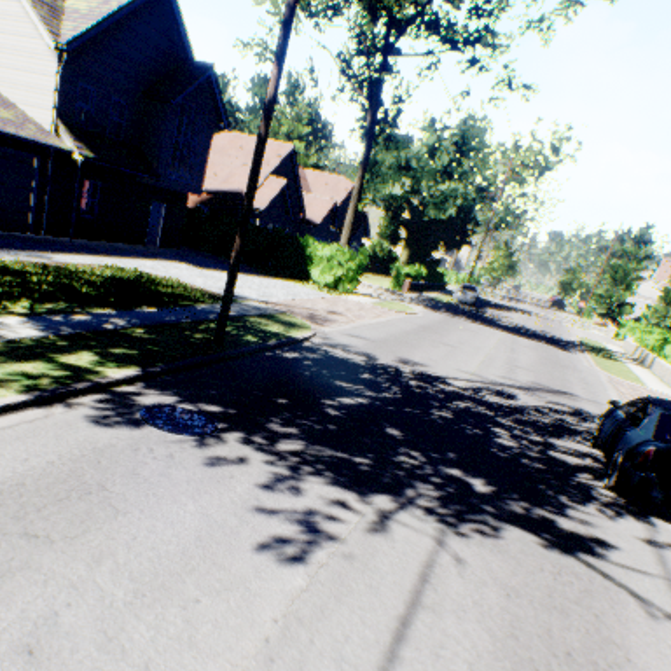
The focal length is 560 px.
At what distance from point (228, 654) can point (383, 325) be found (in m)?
19.9

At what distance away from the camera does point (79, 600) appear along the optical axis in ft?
12.5

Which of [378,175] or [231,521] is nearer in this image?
[231,521]

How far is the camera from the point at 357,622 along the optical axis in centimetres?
457

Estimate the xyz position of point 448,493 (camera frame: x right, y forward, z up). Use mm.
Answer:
(1580, 8003, -2289)

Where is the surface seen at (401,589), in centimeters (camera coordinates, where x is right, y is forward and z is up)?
(63, 527, -248)

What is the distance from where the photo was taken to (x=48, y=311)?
11.2 meters

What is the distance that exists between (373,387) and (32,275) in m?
9.61

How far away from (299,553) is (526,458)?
668 cm

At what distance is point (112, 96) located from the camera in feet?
80.9

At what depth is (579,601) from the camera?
6.09 m

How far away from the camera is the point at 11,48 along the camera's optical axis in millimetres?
22343

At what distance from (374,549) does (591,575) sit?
285cm

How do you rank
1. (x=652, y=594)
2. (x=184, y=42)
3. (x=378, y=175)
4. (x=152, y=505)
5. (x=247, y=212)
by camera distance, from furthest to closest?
1. (x=378, y=175)
2. (x=184, y=42)
3. (x=247, y=212)
4. (x=652, y=594)
5. (x=152, y=505)

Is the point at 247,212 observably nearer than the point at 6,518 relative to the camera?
No

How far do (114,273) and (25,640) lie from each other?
53.8ft

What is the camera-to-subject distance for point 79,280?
15.5 meters

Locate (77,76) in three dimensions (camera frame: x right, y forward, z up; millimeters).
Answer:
(-10300, 22712, 10124)

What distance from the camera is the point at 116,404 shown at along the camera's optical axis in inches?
305

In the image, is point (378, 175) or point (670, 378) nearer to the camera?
point (670, 378)

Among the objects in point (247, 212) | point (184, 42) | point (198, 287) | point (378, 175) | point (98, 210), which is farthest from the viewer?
point (378, 175)

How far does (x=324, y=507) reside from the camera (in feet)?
21.2

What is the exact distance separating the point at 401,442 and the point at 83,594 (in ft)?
21.3
